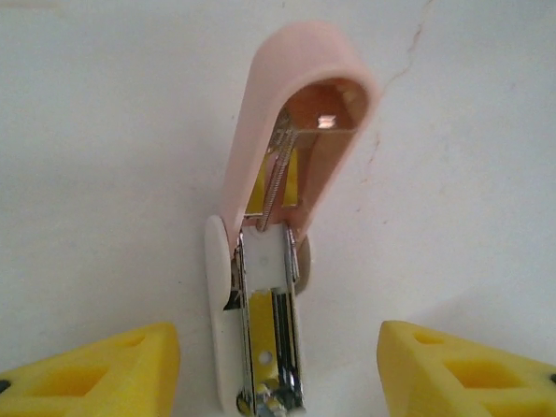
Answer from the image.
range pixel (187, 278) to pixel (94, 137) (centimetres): 5.3
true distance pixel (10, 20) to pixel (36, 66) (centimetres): 1.7
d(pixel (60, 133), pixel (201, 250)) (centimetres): 5.6
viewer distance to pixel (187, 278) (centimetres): 11.6
